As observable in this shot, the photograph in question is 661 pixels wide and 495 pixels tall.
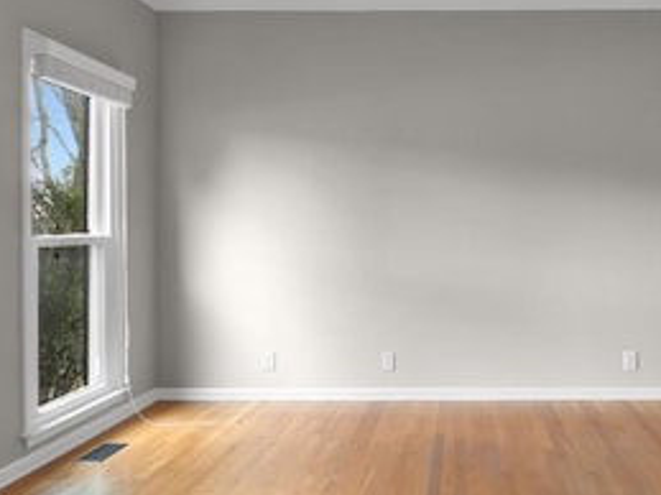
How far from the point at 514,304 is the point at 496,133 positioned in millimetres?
1197

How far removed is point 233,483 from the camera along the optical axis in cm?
360

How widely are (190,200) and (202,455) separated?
1907mm

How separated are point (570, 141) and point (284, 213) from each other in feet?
6.72

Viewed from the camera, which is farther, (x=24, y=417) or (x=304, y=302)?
(x=304, y=302)

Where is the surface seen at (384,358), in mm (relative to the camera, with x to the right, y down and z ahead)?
(402, 772, 5066)

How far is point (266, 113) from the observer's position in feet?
17.0

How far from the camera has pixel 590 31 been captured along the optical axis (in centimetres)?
480

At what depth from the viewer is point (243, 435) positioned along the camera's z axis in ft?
14.5

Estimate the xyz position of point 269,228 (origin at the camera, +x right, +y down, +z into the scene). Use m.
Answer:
(-0.38, -0.13, 5.19)

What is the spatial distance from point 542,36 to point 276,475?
3.33 metres

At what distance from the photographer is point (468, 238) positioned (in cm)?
495

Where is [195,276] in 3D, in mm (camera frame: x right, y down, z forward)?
(-889, 202, 5290)

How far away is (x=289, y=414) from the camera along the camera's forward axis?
15.9 feet

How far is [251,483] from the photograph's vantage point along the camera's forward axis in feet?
11.8

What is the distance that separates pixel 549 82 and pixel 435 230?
1.31m

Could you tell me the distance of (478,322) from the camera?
4.95m

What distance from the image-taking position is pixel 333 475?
3.62 metres

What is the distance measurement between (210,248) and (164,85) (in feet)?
3.89

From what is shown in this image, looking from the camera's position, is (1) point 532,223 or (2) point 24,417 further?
(1) point 532,223
